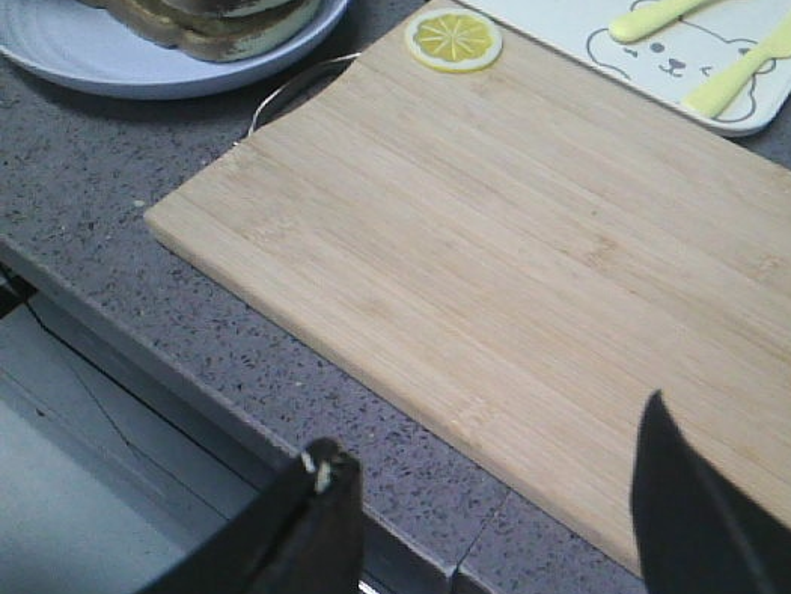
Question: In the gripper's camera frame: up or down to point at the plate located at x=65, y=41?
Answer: up

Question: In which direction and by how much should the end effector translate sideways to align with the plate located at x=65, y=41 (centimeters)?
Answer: 24.8 to the left

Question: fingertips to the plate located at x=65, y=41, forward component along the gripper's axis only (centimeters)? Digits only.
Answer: 36.1

